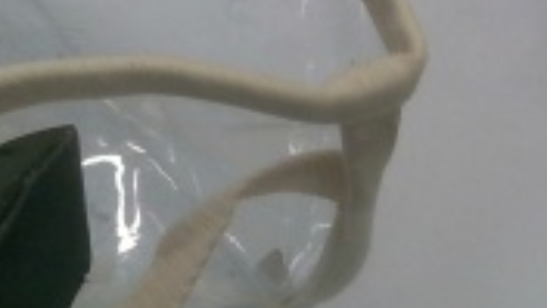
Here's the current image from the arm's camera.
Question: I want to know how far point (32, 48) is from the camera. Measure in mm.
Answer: 310 mm or so.

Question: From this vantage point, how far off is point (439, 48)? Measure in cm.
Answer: It's 39.9 cm away.

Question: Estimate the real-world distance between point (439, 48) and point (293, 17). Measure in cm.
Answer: They're about 9.4 cm apart.

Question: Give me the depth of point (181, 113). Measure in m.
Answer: Roughly 0.326 m.

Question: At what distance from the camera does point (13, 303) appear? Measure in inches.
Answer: Estimated at 3.0 in.

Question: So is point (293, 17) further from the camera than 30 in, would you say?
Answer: no

